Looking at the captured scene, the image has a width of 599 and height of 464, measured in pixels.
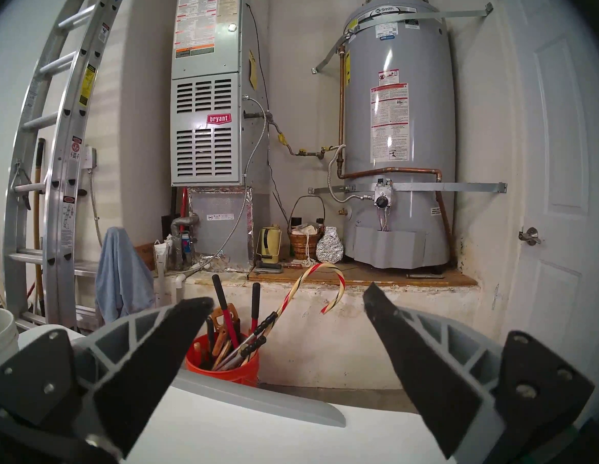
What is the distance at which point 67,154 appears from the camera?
824 mm

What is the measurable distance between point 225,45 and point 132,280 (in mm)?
1116

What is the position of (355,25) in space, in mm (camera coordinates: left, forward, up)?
(-317, 1243, 1147)

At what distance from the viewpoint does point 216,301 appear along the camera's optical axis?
1.190 metres

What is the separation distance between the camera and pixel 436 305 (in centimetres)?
115.3

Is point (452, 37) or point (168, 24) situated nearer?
point (452, 37)

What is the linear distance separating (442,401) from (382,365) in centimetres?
136.4

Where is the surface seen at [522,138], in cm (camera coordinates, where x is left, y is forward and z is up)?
(-90.4, 86.7, 37.7)

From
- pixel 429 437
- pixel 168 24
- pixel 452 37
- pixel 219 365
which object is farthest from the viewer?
pixel 168 24

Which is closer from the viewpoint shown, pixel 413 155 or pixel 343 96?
pixel 413 155

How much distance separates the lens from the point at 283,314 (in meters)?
1.193

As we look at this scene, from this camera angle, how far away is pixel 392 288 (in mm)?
1151

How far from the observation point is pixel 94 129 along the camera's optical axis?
1.089m

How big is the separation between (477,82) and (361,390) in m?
1.682

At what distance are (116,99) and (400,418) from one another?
157.4 centimetres

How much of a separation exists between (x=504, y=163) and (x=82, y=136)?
1806 millimetres

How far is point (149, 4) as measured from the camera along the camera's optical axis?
3.766 feet

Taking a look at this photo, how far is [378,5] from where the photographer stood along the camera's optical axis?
1125 mm

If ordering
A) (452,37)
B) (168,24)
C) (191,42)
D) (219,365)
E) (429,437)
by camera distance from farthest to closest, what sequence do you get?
(168,24) > (452,37) > (191,42) > (219,365) > (429,437)

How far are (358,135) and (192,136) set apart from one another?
834mm

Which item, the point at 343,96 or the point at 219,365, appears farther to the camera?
the point at 343,96

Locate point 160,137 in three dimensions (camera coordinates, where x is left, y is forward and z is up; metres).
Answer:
(0.863, 1.449, 0.592)

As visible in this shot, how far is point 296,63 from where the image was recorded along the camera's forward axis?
173.0cm
